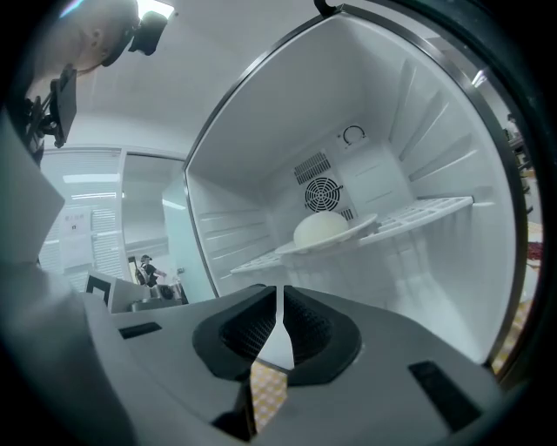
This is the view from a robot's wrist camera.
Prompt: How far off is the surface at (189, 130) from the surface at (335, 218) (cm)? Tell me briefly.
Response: Estimated: 225.6 centimetres.

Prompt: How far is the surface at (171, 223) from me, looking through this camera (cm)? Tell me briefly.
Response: Somewhere near 121.0 centimetres.

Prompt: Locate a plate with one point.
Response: (335, 239)

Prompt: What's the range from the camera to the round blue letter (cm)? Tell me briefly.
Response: I'd need a view that shows the round blue letter, and this one doesn't.

